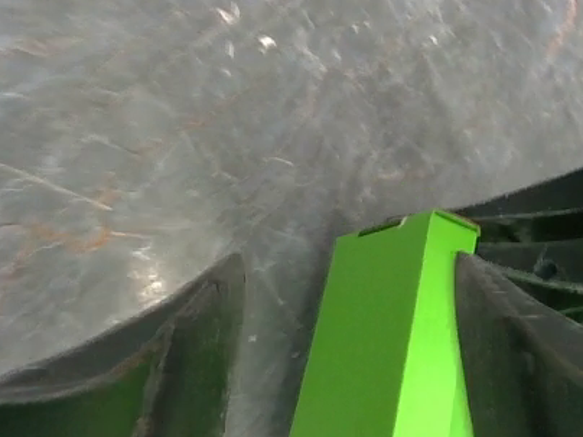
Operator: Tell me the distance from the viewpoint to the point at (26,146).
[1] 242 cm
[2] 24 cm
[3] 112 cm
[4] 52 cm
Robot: 2
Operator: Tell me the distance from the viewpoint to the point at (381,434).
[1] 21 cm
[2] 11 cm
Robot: 1
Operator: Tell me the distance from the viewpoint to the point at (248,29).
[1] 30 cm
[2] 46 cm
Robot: 1
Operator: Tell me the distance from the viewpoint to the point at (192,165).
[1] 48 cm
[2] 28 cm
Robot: 2
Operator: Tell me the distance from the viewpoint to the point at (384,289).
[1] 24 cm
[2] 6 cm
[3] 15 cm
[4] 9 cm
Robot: 1
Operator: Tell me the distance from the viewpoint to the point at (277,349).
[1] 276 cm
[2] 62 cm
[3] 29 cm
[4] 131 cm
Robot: 3
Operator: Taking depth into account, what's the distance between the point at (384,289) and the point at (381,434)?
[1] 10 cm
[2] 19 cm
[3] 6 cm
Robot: 3
